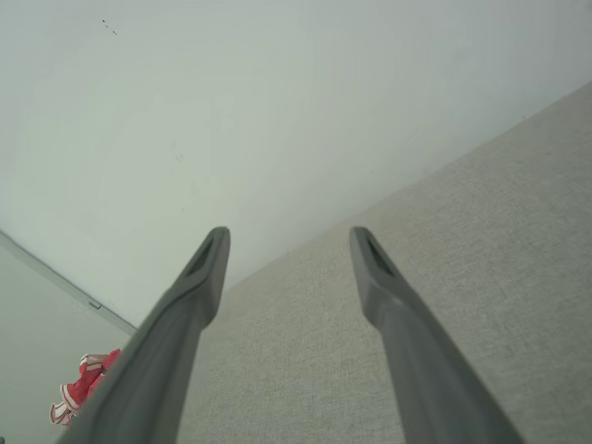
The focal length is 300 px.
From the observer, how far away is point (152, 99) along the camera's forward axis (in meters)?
0.601

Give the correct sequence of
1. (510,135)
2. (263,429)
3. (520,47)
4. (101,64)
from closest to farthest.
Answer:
(263,429) → (510,135) → (520,47) → (101,64)

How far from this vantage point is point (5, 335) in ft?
2.537

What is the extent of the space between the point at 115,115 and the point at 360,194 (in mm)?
560

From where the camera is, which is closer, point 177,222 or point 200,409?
point 200,409

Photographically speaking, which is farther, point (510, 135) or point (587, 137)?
point (510, 135)

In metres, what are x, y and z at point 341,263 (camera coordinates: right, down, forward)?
(0.057, 0.052, 0.384)

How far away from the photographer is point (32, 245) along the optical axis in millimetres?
890

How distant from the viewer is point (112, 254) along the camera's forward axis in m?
0.857

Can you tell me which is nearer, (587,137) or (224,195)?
(587,137)

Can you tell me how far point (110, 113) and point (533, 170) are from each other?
0.742 metres

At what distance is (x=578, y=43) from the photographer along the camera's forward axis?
1.516 feet

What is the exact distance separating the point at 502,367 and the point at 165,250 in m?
0.800

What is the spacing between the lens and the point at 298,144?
2.005 ft

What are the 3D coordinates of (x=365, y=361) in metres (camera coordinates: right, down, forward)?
(0.059, 0.117, 0.252)

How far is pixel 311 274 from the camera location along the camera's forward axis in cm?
41.1

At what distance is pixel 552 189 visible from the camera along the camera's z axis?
260 millimetres

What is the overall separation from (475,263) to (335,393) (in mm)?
160

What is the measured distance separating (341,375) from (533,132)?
34.0 centimetres

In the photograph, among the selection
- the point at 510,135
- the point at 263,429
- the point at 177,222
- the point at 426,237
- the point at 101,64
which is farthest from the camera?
the point at 177,222

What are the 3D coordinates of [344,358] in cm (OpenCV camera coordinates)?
(4.3, 12.2, 26.8)

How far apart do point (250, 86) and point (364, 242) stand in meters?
0.548

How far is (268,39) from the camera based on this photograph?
518 millimetres
